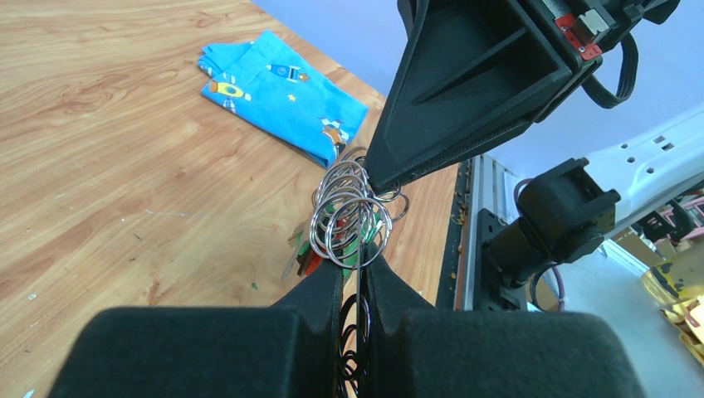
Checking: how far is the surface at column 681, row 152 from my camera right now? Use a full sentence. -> Looking through the camera, the surface at column 681, row 152 is about 32.5 centimeters away.
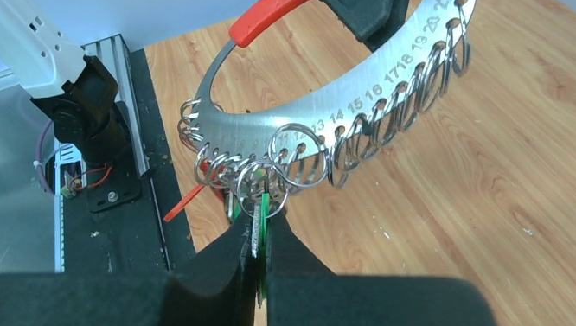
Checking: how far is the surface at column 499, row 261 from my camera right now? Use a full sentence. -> Looking through the camera, the surface at column 499, row 261 is about 40.0 centimeters away.
